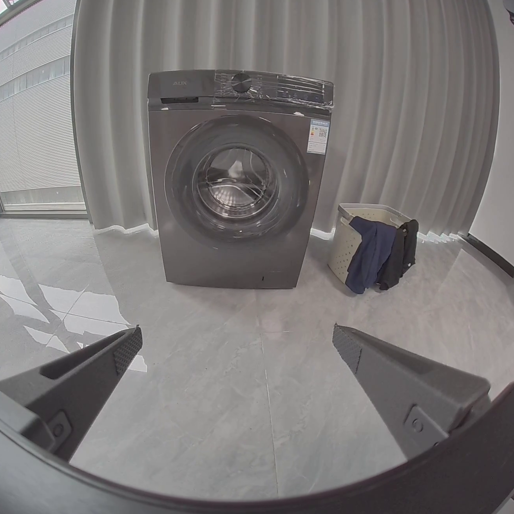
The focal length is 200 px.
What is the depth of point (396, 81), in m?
0.908
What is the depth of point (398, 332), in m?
0.652
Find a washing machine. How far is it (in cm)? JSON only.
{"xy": [237, 141], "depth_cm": 62.2}
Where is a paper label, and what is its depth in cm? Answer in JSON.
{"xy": [318, 128], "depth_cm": 58.9}
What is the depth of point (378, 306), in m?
0.794
